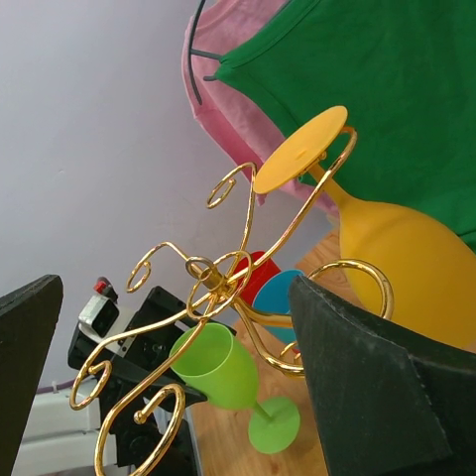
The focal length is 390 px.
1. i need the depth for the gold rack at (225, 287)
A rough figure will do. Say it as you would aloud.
twenty-five centimetres
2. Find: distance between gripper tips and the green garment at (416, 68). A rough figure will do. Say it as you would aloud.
forty-four centimetres
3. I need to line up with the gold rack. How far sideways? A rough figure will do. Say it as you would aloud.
right three centimetres
